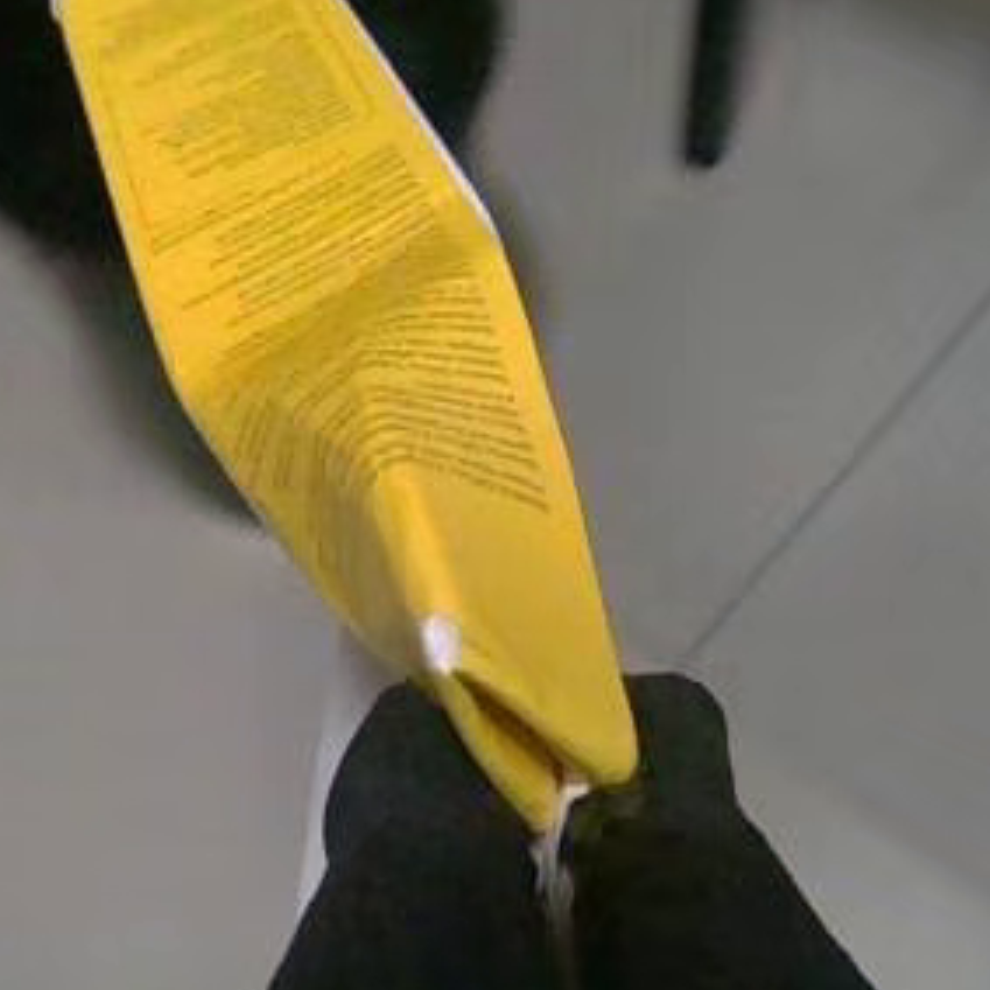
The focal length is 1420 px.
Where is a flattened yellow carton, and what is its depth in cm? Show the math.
Position in the image: (323, 306)
Endpoints: (188, 415), (516, 283)
Apparent size = √((516 − 188)² + (415 − 283)²) = 354 px
Real size ≈ 3.2 cm
Distance from the camera = focal length × real size / apparent size = 1420 × 3.2 / 354 = 12.8 cm
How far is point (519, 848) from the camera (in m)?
0.076
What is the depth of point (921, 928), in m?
0.635
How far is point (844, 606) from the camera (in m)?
0.699
